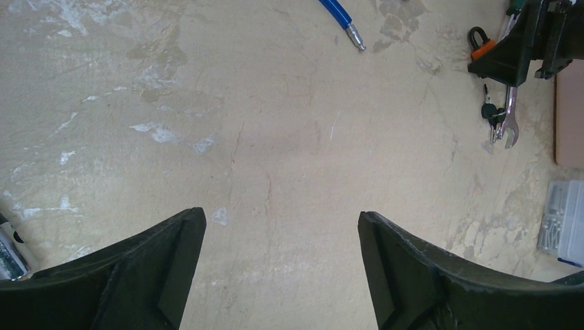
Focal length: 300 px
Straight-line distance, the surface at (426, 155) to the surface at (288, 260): 234 mm.
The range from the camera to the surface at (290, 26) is 316 mm.
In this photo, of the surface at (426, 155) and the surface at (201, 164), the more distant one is the surface at (426, 155).
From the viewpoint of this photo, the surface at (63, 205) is 233 mm away.
